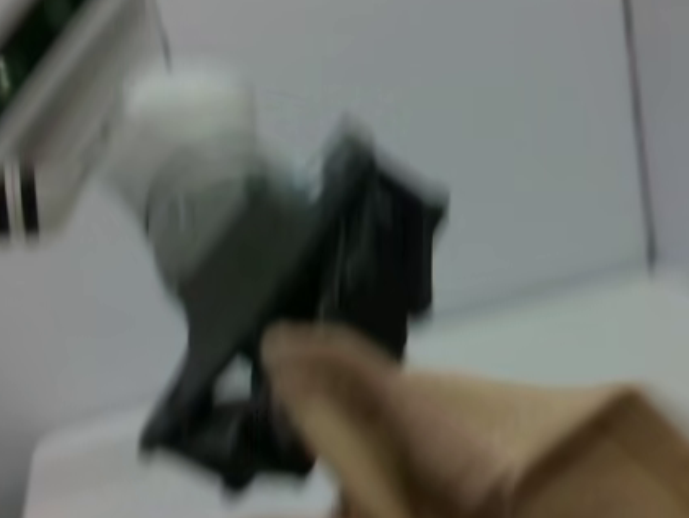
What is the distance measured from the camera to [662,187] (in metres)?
0.894

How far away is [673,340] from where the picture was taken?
78.6 cm

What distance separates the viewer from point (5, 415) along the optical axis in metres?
0.846

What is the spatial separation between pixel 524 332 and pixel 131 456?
0.341 meters

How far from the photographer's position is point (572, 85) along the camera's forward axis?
2.865 feet

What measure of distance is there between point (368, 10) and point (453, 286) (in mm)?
259

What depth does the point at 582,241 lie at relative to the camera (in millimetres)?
921

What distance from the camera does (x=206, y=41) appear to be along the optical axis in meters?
0.798

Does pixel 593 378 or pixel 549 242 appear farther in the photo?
pixel 549 242

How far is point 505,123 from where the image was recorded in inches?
34.26

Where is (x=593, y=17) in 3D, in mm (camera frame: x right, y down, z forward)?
(218, -212, 859)

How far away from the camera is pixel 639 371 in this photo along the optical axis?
751 mm

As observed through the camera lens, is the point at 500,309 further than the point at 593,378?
Yes

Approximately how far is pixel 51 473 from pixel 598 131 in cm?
54.7

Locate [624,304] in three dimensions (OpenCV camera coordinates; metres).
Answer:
(0.250, 0.041, 0.869)

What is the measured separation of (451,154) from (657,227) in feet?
0.717

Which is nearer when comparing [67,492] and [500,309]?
[67,492]

